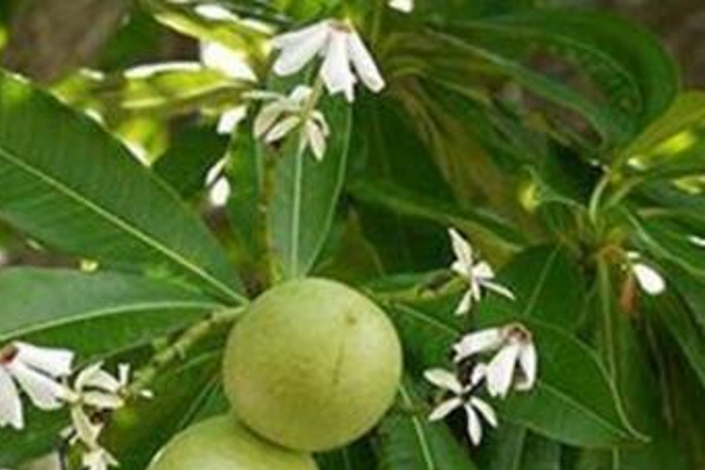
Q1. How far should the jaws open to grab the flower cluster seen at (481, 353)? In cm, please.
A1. About 4.0 cm across.

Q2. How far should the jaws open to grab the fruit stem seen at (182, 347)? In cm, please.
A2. About 0.6 cm across.

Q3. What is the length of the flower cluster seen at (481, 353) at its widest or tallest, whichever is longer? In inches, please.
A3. Best guess, 2.9 in.

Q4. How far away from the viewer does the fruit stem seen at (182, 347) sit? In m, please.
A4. The camera is 1.392 m from the fruit stem seen at (182, 347).

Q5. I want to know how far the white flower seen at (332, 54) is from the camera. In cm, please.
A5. That's 139.5 cm.

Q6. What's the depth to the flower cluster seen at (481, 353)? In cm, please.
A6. I'd estimate 138.1 cm.

